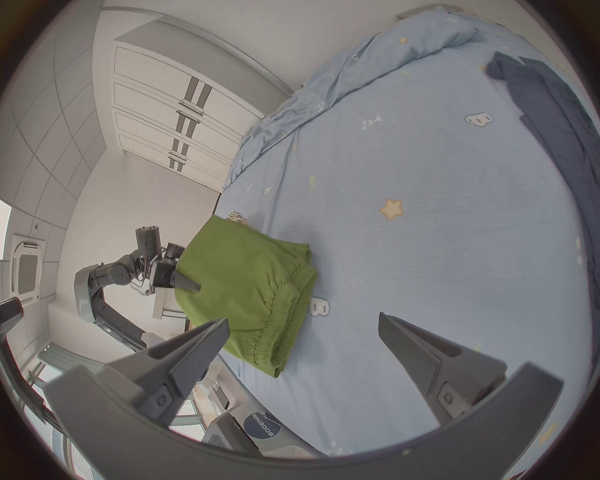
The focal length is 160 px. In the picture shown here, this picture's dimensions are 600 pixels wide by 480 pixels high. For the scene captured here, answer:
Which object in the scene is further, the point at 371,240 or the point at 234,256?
the point at 234,256

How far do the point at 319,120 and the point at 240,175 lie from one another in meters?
0.682

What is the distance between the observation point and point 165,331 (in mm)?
2318

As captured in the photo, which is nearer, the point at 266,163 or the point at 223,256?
the point at 223,256

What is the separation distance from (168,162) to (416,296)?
262.9 centimetres

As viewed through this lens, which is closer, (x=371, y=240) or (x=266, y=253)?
(x=371, y=240)

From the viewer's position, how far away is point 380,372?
16.0 centimetres

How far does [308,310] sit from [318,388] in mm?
137

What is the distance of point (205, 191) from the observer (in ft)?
7.330

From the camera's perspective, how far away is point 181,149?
4.696 feet

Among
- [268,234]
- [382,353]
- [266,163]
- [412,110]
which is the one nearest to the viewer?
[382,353]

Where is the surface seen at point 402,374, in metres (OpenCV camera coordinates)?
(0.127, 0.163, 0.140)

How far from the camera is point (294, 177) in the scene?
0.457 meters

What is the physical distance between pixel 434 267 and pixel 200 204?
279.8cm

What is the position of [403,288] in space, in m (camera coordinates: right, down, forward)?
(0.134, 0.061, 0.182)

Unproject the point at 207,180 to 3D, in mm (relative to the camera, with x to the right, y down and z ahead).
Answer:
(-1291, -852, 2030)

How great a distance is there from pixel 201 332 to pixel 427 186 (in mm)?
295

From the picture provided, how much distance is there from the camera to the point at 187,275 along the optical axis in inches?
10.59

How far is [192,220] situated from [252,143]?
212.4cm

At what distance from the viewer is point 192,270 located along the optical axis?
0.892 feet

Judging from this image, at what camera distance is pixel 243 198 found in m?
0.755

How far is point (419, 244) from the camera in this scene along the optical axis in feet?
0.598

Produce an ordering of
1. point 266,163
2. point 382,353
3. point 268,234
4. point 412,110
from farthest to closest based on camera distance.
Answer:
point 266,163, point 268,234, point 412,110, point 382,353
